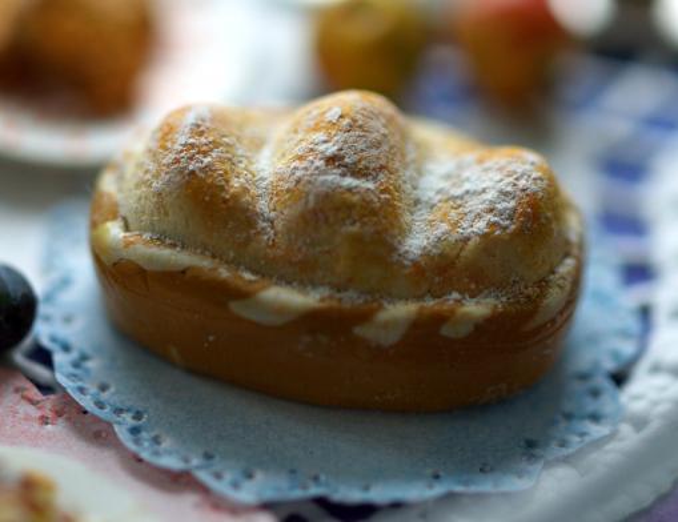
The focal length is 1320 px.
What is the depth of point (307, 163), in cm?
5.6
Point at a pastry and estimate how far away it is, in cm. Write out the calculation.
Location: (339, 255)
Opposite edges: (91, 219), (578, 286)
Apparent size = √((578 - 91)² + (286 - 219)²) = 492 px
True size ≈ 2.1 cm
Depth = focal length · true size / apparent size = 1320 · 2.1 / 492 = 5.6 cm
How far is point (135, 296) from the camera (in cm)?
5.7
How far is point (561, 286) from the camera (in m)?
0.06
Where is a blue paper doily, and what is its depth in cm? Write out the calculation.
Location: (327, 437)
Opposite edges: (60, 378), (609, 432)
Apparent size = √((609 - 60)² + (432 - 378)²) = 552 px
True size ≈ 2.3 cm
Depth = focal length · true size / apparent size = 1320 · 2.3 / 552 = 5.5 cm
